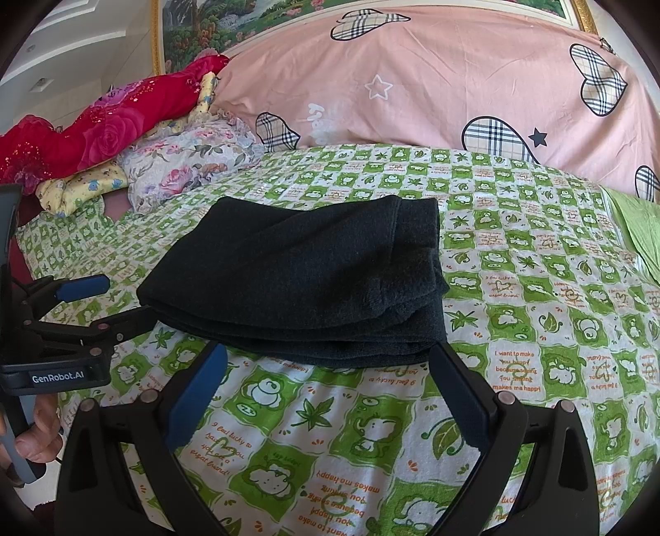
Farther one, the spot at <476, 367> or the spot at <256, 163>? The spot at <256, 163>.
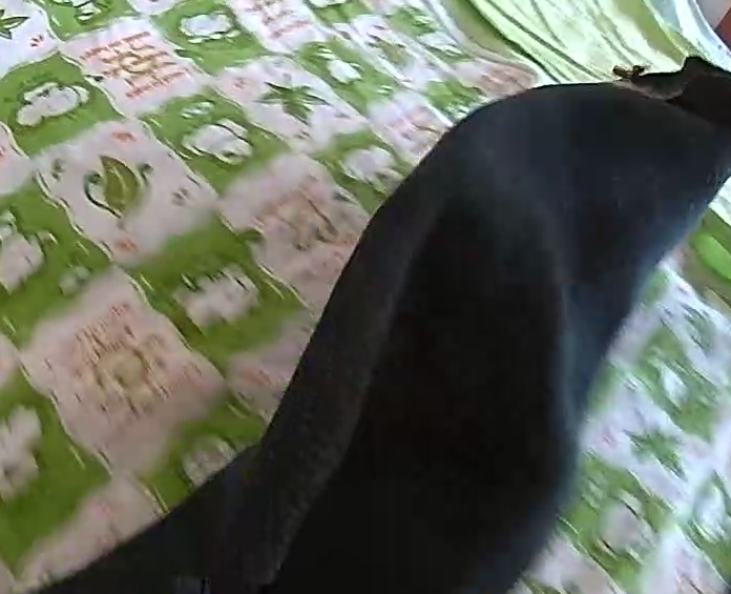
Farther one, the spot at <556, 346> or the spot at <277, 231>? The spot at <277, 231>.
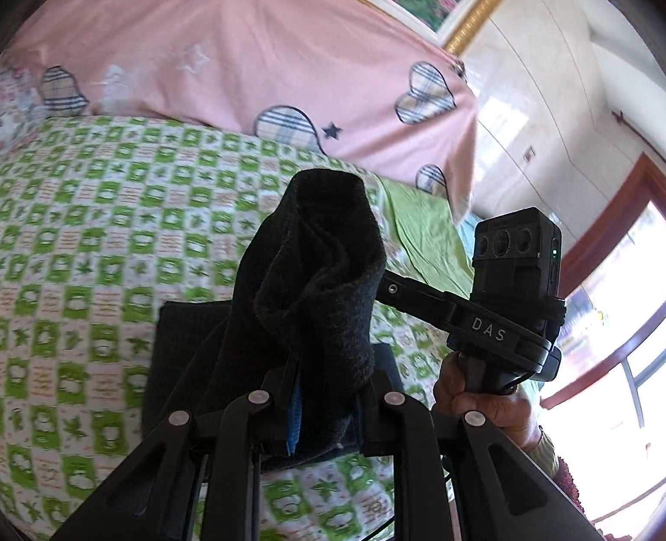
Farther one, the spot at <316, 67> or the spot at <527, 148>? The spot at <527, 148>.
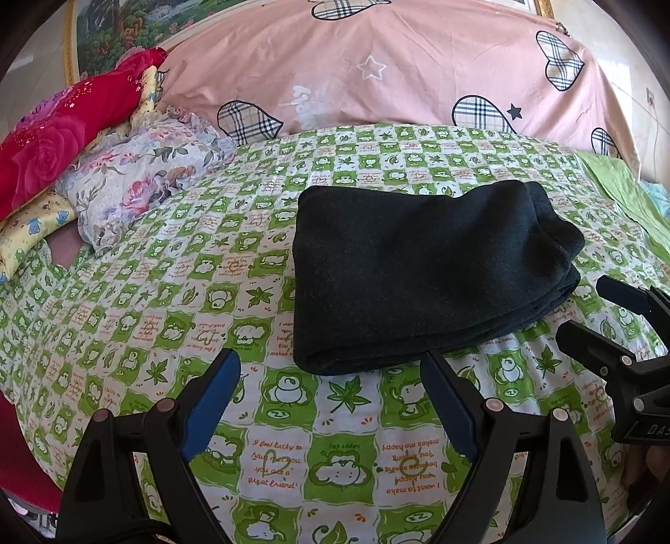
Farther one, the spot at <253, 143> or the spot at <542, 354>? The spot at <253, 143>.
